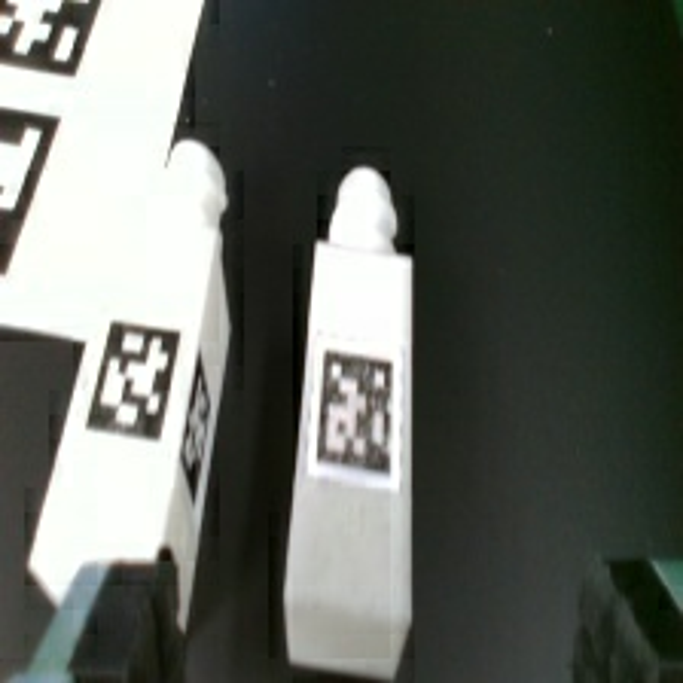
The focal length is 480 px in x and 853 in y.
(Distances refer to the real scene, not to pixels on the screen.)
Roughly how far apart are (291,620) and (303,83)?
0.457ft

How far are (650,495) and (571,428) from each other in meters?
0.027

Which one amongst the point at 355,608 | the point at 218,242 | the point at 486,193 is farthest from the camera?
the point at 486,193

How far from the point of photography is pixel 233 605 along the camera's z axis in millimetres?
140

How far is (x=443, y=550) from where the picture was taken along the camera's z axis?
0.149 metres

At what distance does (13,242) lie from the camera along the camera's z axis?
0.175 meters

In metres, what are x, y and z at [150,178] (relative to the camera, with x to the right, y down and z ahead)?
(-0.076, -0.035, 0.188)

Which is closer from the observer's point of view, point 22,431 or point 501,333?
point 22,431

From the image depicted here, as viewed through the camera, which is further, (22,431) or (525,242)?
(525,242)

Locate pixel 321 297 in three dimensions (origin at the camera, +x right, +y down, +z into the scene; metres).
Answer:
(-0.007, -0.006, 0.139)

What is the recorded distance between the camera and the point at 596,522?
0.507 ft

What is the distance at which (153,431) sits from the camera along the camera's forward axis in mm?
123

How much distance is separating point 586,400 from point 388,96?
0.107m

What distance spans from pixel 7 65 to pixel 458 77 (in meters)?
0.195

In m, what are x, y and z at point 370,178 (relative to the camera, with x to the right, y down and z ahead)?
(0.008, -0.030, 0.165)

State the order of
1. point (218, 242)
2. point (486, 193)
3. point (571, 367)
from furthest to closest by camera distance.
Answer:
point (486, 193) > point (571, 367) > point (218, 242)

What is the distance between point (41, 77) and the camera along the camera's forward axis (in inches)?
7.95

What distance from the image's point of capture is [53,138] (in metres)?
0.192

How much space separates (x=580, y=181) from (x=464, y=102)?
0.171ft

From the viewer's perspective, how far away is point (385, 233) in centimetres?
15.8

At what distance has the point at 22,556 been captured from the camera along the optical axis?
140 millimetres

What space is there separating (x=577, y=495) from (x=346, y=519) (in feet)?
0.280
